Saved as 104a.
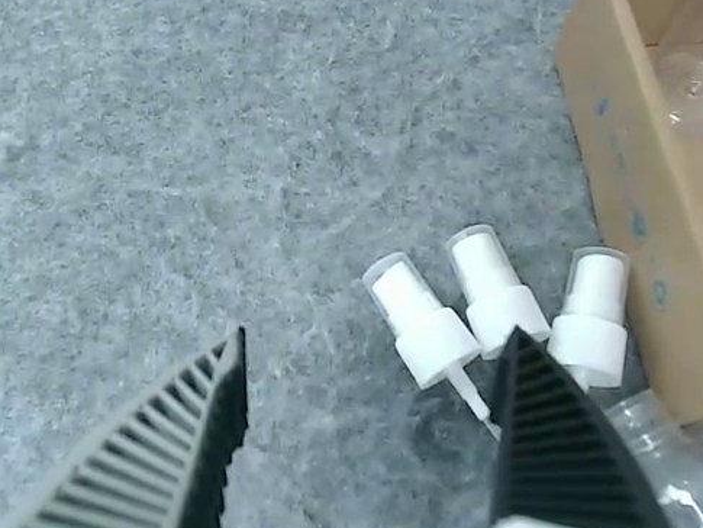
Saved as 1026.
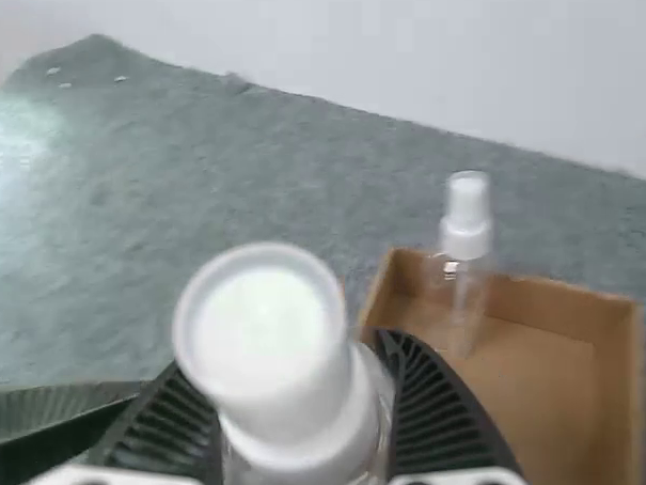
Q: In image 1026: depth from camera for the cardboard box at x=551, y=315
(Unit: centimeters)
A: 38 centimetres
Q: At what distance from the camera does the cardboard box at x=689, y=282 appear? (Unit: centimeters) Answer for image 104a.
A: 19 centimetres
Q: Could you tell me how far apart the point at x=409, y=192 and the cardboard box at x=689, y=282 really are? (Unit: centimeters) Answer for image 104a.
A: 9 centimetres
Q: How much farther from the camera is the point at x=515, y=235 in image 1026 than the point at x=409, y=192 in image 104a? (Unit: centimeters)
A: 23 centimetres
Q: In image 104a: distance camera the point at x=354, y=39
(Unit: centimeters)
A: 26 centimetres
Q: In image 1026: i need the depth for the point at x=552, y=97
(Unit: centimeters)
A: 50 centimetres
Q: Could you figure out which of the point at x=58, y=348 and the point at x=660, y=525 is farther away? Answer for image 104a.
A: the point at x=58, y=348
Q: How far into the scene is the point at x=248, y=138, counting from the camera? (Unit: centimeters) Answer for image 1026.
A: 58 centimetres
